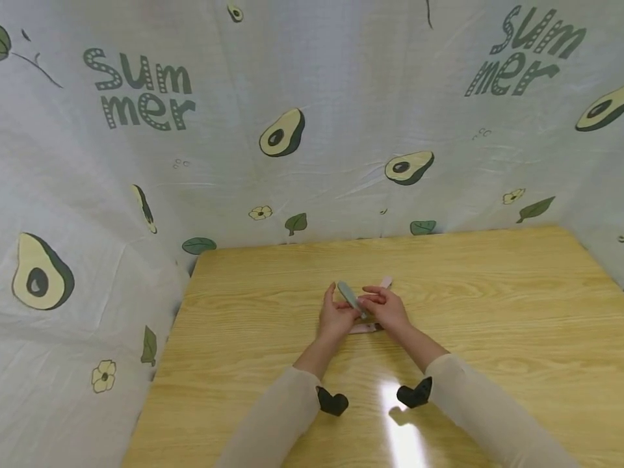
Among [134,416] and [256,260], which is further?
[256,260]

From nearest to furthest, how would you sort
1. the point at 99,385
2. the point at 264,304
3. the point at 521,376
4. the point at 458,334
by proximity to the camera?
the point at 99,385, the point at 521,376, the point at 458,334, the point at 264,304

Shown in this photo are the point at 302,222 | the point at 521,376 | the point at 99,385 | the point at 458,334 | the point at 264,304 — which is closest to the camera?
the point at 99,385

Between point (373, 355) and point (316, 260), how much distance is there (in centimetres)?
29.5

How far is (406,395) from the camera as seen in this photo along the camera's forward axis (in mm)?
449

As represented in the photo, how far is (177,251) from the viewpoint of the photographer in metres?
0.744

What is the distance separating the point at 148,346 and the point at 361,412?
0.421 meters

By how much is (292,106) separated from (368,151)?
0.177m

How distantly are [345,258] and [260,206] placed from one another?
266mm

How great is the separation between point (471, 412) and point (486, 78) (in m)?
0.549

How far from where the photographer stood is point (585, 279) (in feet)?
2.182

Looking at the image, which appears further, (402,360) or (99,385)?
(402,360)

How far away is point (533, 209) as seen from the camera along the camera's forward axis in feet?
2.419

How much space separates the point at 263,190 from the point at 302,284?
26.8 cm

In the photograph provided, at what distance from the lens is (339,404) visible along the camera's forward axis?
463 mm

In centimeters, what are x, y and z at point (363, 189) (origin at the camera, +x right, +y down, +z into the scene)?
(11.8, -11.2, 67.6)

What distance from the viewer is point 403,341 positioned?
0.500 metres

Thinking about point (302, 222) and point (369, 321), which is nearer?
point (369, 321)

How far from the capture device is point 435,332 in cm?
60.7

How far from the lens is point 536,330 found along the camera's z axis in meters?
0.585

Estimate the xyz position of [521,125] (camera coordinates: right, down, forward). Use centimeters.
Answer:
(38.6, -22.3, 54.0)

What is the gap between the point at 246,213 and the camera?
0.728 meters

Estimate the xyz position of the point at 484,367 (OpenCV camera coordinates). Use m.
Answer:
(0.322, 0.275, 0.547)
